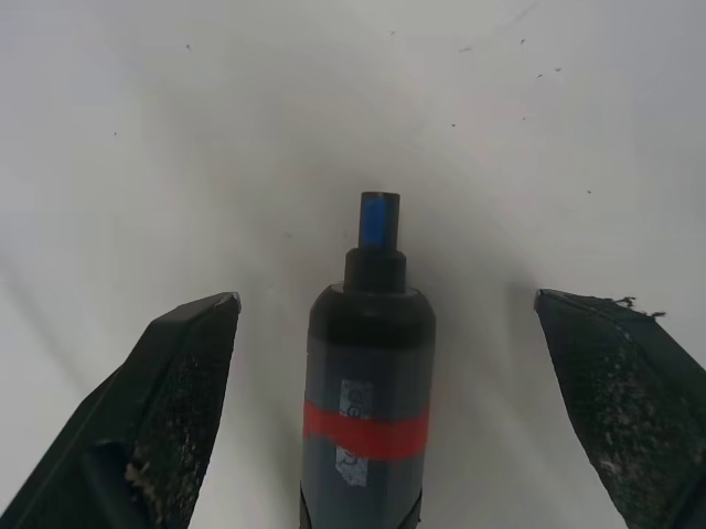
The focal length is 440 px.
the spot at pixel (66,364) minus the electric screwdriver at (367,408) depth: 6 cm
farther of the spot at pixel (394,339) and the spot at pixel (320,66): the spot at pixel (320,66)
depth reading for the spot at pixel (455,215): 12 cm
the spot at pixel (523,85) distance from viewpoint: 11 cm
